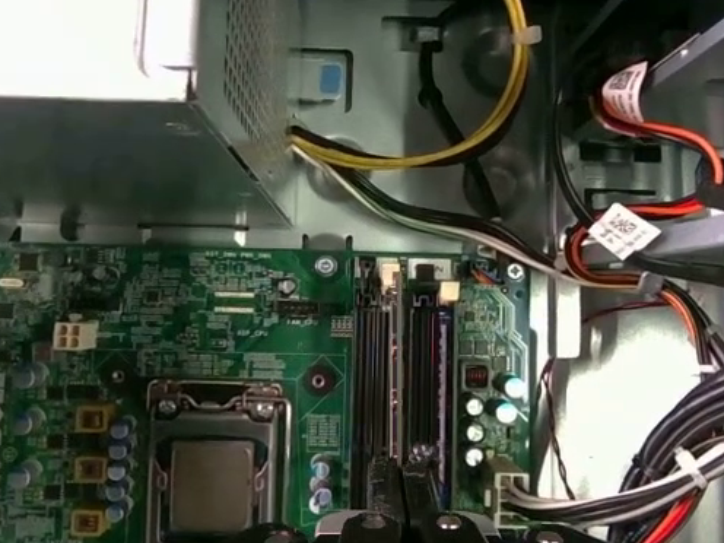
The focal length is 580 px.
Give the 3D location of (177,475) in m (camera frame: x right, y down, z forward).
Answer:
(-0.067, 0.074, 0.211)

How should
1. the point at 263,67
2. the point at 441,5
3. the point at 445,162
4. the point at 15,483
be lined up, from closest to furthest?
the point at 263,67
the point at 445,162
the point at 15,483
the point at 441,5

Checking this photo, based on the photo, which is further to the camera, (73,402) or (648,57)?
(73,402)

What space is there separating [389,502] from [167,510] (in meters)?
0.123

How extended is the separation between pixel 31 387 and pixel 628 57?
23.4 cm

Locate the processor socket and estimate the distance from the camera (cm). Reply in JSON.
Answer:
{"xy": [213, 482], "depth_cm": 21.1}

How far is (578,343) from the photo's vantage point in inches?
8.97

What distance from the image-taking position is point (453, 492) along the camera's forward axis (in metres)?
0.209

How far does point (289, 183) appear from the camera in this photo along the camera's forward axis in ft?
0.692

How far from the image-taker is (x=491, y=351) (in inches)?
8.70

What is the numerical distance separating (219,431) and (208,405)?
0.010 m

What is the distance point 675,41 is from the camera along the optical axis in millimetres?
157

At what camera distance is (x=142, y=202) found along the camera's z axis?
0.570 ft

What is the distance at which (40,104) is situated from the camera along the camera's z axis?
83mm

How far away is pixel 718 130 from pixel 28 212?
25.1 cm

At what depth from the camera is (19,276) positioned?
0.219 m

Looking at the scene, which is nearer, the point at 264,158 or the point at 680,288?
the point at 264,158

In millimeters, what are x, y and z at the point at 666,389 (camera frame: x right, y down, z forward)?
(126, 48, 238)
